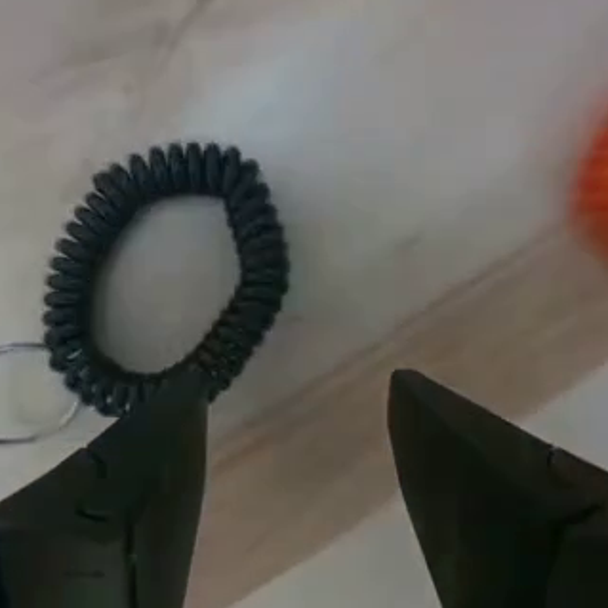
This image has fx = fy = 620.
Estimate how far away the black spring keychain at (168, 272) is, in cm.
12.7
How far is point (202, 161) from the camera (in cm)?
11.5
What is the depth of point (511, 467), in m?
0.070
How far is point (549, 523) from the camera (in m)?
0.060
